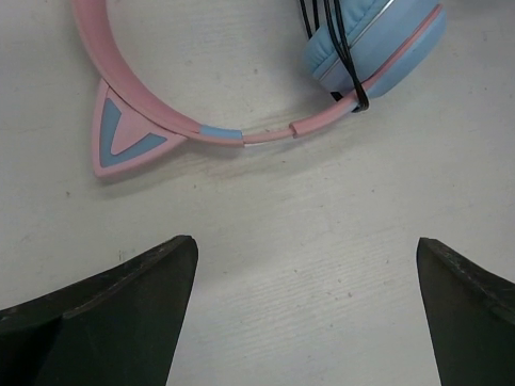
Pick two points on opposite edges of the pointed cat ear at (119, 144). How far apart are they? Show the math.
Physical size: about 4.0 cm
Edge pixels: (97, 176), (140, 114)
Apparent size = sqrt((140 - 97)^2 + (176 - 114)^2) = 75 px
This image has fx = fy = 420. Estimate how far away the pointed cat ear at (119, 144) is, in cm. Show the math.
Depth = focal length * physical size / apparent size = 420 * 4.0 / 75 = 22.4 cm
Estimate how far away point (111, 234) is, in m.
0.239
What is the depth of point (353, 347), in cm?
28.1
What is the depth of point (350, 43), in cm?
21.7
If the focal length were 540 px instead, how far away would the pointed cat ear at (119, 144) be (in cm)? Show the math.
Depth = focal length * physical size / apparent size = 540 * 4.0 / 75 = 28.8 cm
